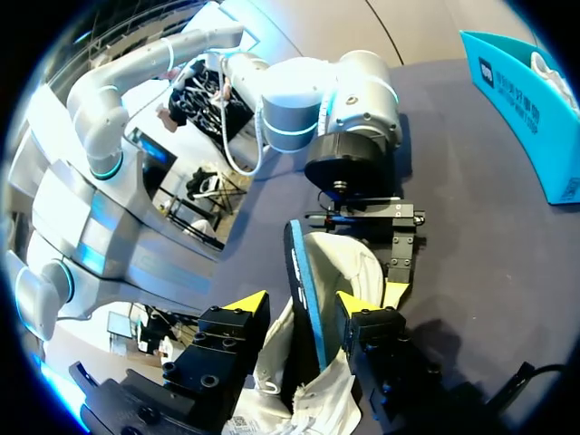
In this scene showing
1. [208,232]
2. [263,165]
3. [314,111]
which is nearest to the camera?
[314,111]

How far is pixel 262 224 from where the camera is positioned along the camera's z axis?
0.396 meters

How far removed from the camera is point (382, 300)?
0.152m

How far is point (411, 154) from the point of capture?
0.256 metres

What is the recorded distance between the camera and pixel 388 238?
22.3 cm

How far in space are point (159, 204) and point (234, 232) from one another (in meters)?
2.482

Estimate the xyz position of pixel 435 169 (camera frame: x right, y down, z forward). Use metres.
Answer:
(0.193, -0.078, 0.220)

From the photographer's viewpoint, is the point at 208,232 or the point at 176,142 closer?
the point at 208,232

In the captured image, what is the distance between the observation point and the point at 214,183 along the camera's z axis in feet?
6.590

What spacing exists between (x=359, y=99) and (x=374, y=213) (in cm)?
13.8

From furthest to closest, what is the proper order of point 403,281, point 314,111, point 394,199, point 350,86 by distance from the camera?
point 314,111, point 350,86, point 394,199, point 403,281

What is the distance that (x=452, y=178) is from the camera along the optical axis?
19.7 cm

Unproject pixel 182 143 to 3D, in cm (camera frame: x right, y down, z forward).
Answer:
(-178.9, -118.3, 225.1)

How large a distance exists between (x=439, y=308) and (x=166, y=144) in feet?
10.107

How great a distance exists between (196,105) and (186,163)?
1719 mm

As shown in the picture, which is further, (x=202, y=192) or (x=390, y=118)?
(x=202, y=192)

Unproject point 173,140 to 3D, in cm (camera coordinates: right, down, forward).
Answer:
(-188.0, -119.5, 211.9)

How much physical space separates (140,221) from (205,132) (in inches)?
37.12

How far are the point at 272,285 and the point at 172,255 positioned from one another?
1.712 ft

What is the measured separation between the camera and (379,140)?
0.169 meters

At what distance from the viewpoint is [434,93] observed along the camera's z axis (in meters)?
0.278

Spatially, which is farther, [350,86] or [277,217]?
[277,217]

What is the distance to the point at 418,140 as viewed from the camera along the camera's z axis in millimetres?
260
